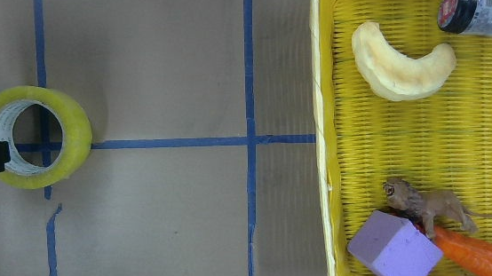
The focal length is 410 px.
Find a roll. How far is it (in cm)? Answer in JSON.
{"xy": [1, 112], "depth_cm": 43.5}
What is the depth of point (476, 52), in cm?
47.3
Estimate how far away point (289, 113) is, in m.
0.483
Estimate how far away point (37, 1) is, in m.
0.471
